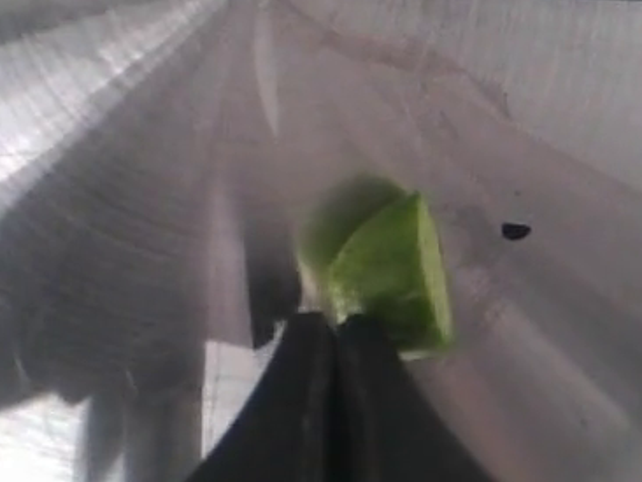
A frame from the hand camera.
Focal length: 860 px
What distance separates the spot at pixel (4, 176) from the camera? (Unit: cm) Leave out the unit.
12.0
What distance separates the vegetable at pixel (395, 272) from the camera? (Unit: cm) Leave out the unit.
12.6
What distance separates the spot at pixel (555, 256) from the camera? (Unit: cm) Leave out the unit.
15.1
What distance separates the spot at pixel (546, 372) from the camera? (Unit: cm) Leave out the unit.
15.3
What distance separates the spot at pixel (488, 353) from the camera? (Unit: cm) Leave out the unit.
14.9
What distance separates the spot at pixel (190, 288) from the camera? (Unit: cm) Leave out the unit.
13.1
